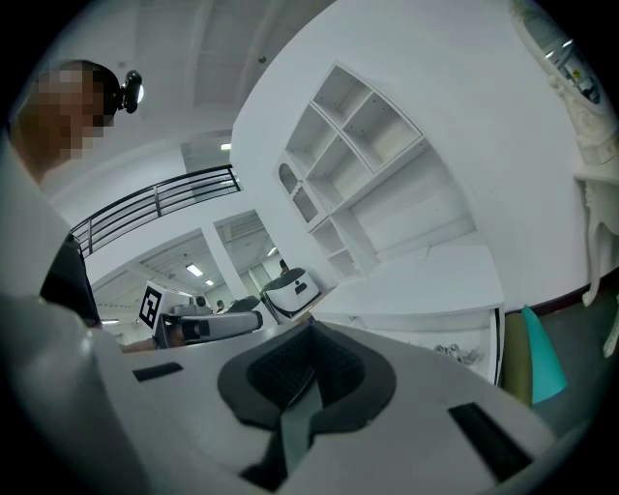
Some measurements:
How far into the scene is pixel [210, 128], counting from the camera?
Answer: About 268.4 cm.
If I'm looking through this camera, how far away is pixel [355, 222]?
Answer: About 108.3 cm.
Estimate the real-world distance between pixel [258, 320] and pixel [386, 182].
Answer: About 98.4 cm.
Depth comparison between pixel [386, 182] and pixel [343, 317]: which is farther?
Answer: Pixel [386, 182].
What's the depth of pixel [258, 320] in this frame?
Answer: About 17.3 cm.
